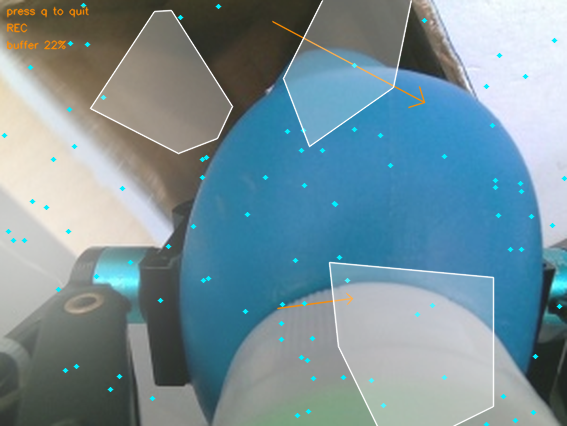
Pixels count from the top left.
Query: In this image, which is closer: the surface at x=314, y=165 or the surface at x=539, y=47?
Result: the surface at x=314, y=165
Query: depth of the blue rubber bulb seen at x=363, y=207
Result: ~77 millimeters
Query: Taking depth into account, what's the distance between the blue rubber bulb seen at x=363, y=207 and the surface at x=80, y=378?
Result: ~55 millimeters
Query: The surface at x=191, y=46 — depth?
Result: ~252 millimeters
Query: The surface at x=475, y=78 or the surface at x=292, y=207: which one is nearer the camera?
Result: the surface at x=292, y=207
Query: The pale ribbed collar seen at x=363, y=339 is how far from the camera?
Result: ~59 millimeters
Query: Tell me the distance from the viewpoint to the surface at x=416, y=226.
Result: ~76 millimeters
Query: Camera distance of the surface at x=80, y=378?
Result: ~63 millimeters
